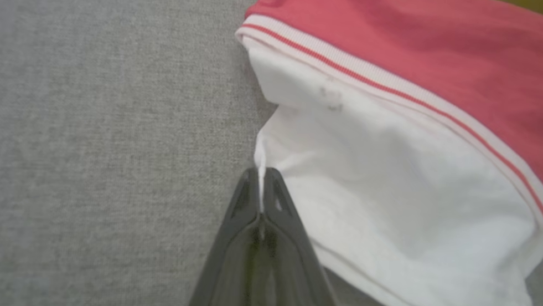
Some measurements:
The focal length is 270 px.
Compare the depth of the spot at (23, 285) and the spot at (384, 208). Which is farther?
spot at (384, 208)
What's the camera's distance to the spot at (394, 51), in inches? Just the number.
5.3
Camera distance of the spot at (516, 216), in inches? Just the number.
4.2
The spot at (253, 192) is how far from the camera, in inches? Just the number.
3.5
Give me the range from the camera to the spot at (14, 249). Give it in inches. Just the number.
2.8
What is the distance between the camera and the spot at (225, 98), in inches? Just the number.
4.6
